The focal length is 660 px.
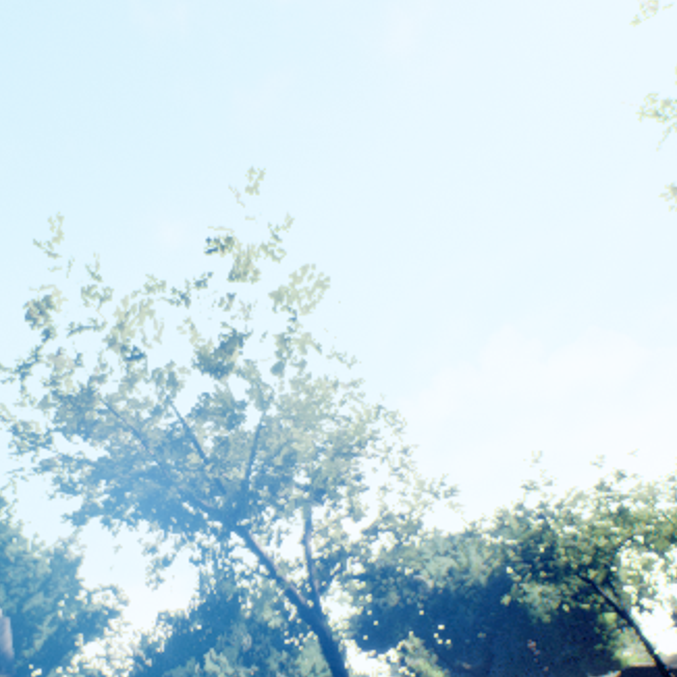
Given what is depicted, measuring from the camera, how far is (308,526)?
26.6 m

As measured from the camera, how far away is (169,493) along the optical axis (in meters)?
24.6

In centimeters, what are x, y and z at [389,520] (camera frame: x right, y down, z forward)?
(208, 840, 2956)

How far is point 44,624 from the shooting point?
51192mm

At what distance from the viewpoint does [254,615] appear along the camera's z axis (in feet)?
246

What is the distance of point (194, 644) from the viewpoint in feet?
235

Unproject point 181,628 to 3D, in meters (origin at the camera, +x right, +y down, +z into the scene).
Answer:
(-18.30, 34.30, 71.31)

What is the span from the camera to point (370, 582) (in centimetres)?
2520

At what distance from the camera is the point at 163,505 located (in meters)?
23.9

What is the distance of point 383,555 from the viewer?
25.9 meters

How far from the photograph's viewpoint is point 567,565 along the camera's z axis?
61535 mm
